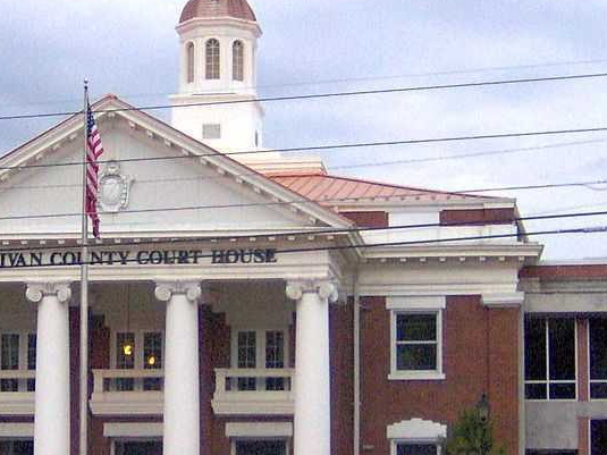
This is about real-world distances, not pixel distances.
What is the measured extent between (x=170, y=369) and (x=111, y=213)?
4383 millimetres

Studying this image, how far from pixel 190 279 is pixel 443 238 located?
810 cm

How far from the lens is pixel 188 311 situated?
137ft

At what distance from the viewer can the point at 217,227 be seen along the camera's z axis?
41855 millimetres

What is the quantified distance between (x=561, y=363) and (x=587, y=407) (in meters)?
1.54

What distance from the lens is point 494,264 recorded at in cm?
4602

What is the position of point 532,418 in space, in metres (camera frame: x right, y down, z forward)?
(6.71, 5.59, 47.73)

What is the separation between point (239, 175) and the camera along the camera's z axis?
136ft

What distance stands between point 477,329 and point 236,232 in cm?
852

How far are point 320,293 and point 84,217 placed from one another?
21.7 ft

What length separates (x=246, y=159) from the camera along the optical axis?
170ft

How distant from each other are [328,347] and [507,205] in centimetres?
747

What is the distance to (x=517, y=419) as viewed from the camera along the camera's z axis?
4593cm

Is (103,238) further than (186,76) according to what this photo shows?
No

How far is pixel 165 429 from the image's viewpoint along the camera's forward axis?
137 feet

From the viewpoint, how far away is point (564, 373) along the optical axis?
158ft

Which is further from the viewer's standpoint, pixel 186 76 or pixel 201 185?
pixel 186 76

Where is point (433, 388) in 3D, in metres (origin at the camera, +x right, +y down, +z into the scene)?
(3.71, 4.58, 46.23)

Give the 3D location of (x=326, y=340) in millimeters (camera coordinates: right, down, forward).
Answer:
(584, 2927, 41844)

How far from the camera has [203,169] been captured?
138 ft
